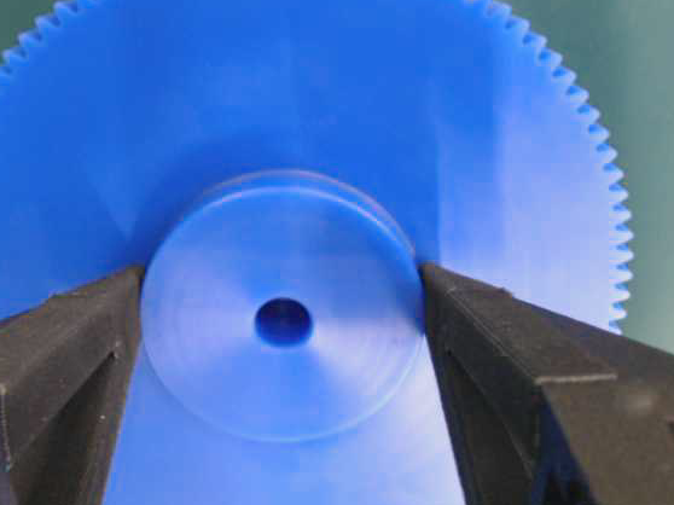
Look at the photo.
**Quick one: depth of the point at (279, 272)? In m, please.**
Roughly 0.159 meters from the viewpoint.

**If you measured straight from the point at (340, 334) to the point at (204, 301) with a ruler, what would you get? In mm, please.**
Looks like 29 millimeters.

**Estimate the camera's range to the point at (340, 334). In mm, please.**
Roughly 160 millimeters from the viewpoint.

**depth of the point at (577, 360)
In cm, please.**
It's about 10.5 centimeters away.

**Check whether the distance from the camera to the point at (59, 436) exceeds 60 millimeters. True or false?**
true

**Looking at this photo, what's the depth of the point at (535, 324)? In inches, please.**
Roughly 4.8 inches.

